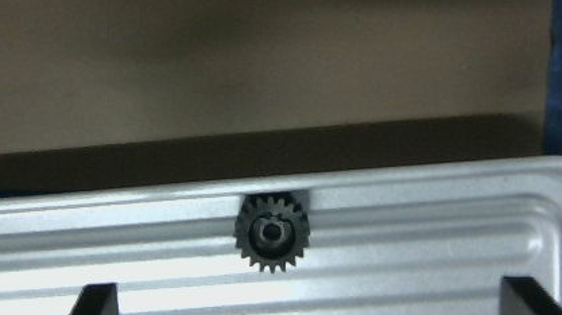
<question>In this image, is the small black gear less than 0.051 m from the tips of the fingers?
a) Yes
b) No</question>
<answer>a</answer>
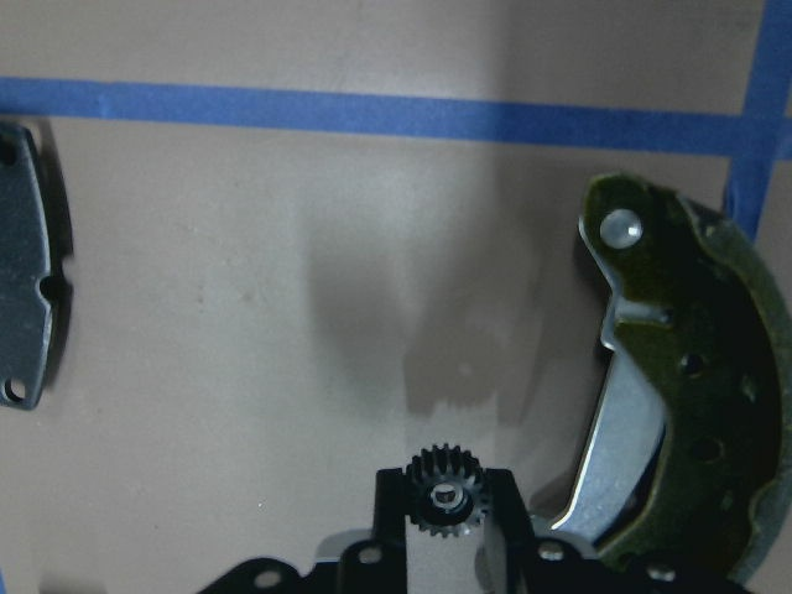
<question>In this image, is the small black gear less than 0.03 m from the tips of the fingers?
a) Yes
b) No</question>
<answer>a</answer>
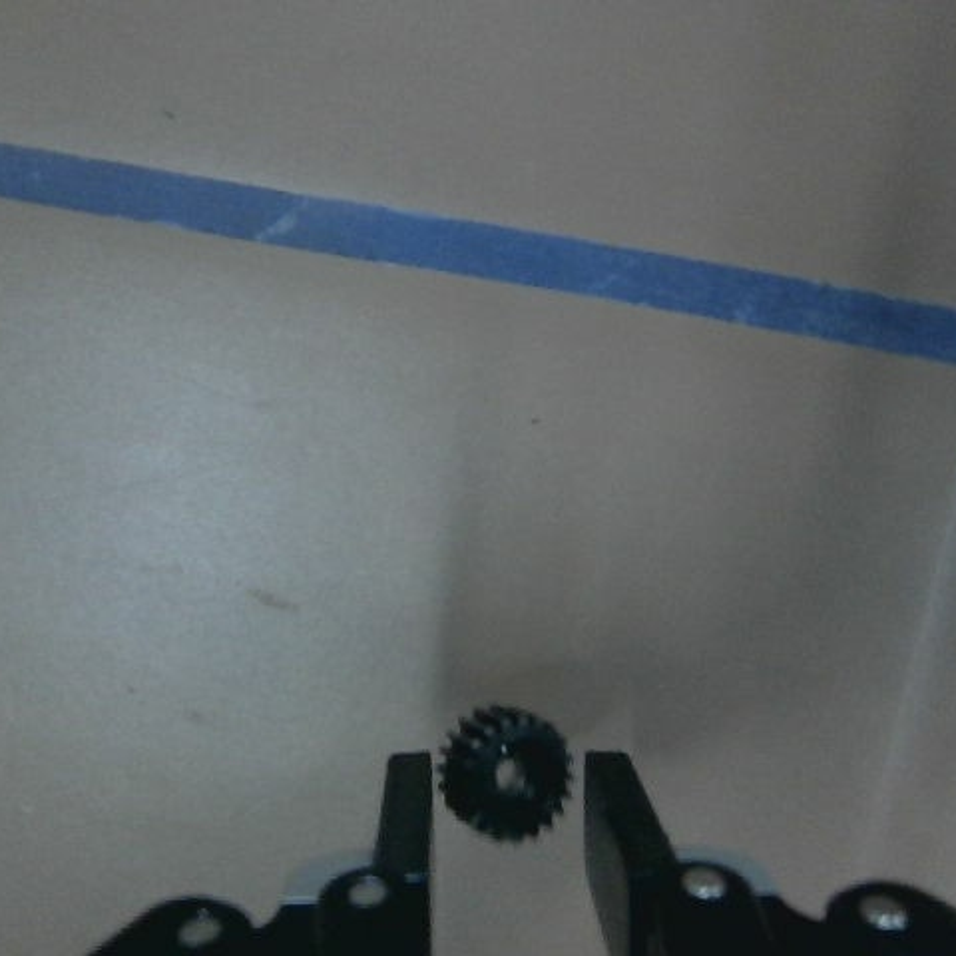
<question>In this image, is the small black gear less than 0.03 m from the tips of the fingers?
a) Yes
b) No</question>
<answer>a</answer>
